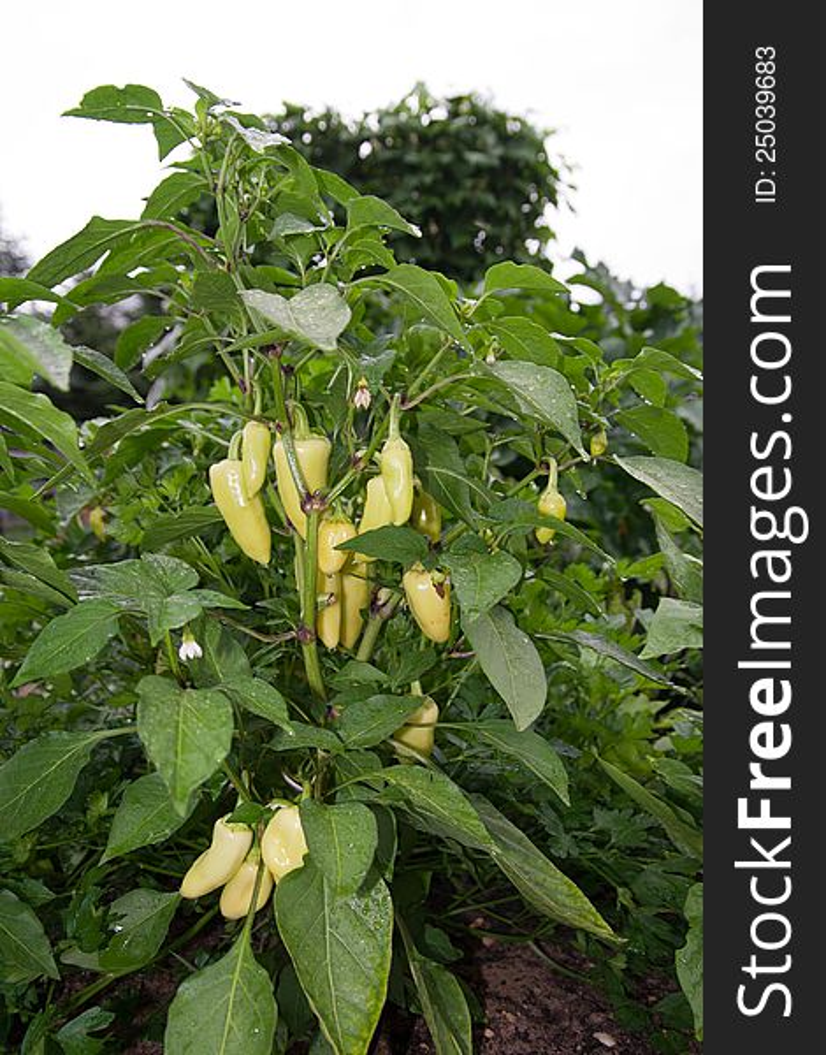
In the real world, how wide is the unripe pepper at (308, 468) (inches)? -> 1.4
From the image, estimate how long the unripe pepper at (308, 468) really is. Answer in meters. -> 0.094
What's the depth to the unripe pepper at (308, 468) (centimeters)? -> 115.5
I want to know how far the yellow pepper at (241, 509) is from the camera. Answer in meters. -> 1.180
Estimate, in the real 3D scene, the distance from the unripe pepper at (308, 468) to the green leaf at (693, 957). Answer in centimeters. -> 46.6
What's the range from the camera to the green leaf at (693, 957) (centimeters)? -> 116.5
